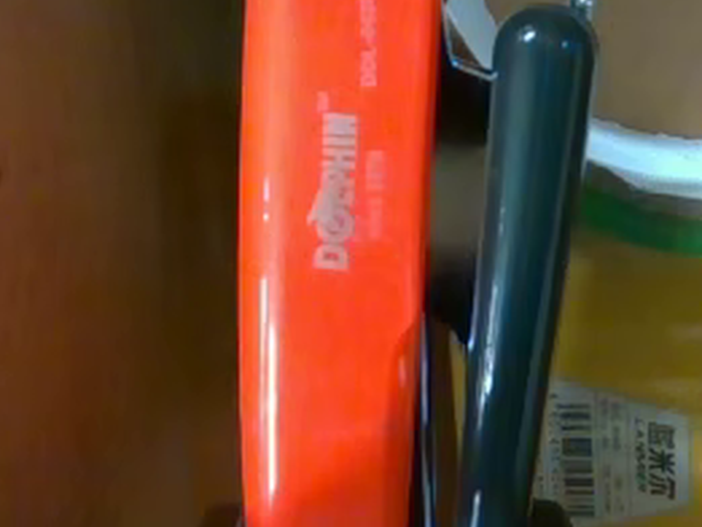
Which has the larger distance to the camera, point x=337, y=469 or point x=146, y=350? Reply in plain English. It's point x=146, y=350.
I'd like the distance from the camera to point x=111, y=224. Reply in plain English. Approximately 104 mm.
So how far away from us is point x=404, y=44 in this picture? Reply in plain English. About 71 mm.
